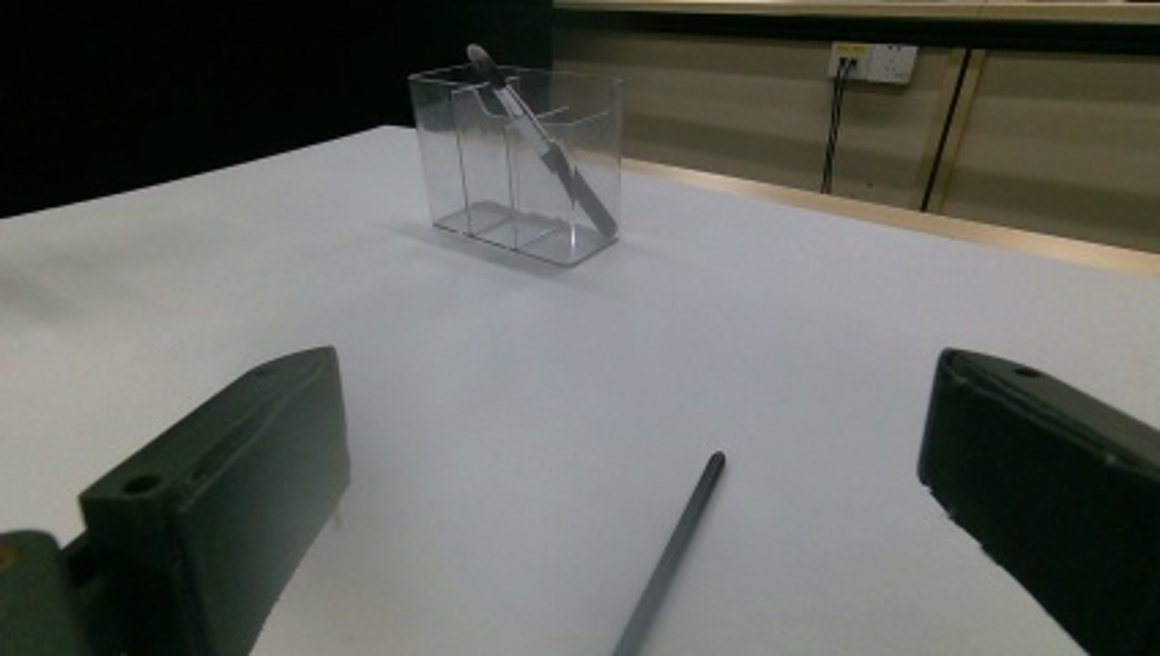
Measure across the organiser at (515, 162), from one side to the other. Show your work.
True size ≈ 12.1 cm
Edge pixels: (514, 69), (514, 252)
Size in the image = 252 − 69 = 183 px
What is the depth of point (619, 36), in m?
1.546
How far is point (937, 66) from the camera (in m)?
1.229
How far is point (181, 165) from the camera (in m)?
0.773
